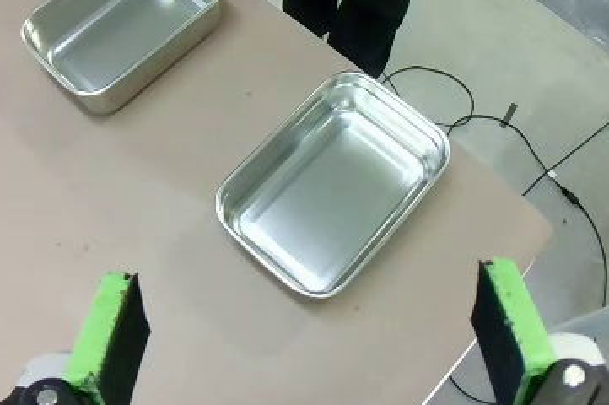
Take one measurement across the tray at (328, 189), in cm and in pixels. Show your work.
True size ≈ 18.5 cm
Edges: (260, 260), (403, 103)
Size in the image = √((403 − 260)² + (260 − 103)²) = 212 px
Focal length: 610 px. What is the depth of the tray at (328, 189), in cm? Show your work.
Distance from the camera = focal length × true size / size in the image = 610 × 18.5 / 212 = 53.2 cm
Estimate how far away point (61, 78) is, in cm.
54.5
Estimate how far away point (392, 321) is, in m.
0.48
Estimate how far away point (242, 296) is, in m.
0.49
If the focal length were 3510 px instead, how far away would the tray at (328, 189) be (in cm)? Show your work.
Distance from the camera = focal length × true size / size in the image = 3510 × 18.5 / 212 = 306.3 cm
